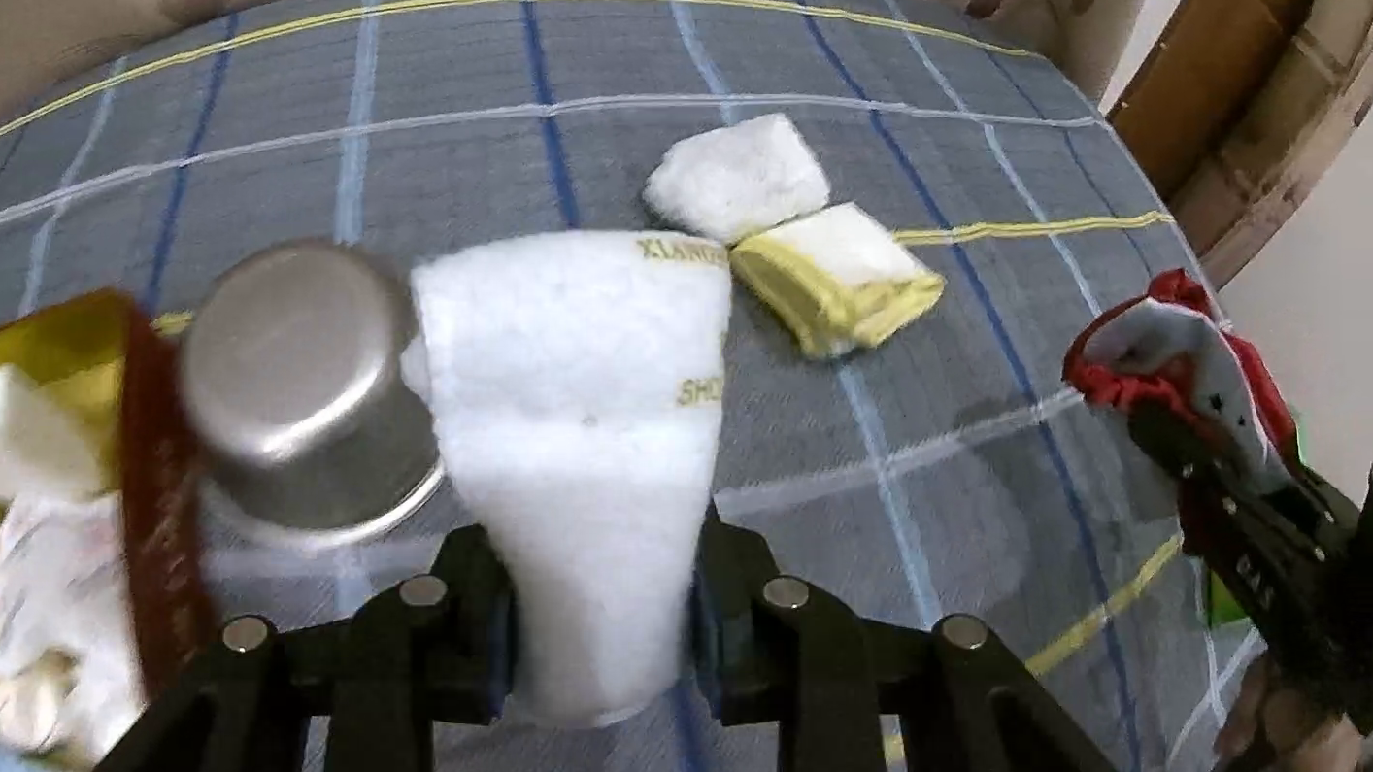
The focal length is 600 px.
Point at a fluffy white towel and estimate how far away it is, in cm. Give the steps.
Pixel: (575, 386)
Opposite edges: (449, 478), (713, 478)
Apparent size = 713 - 449 = 264 px
Real size ≈ 4.1 cm
Depth = focal length · real size / apparent size = 600 · 4.1 / 264 = 9.3 cm
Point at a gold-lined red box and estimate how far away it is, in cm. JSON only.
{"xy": [157, 493], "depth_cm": 15.7}
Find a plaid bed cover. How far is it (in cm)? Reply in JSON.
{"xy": [905, 85], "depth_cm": 36.6}
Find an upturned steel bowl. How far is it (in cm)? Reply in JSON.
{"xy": [303, 386], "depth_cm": 17.3}
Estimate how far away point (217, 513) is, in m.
0.182
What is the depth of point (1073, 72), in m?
0.445
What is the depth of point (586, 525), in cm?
8.3
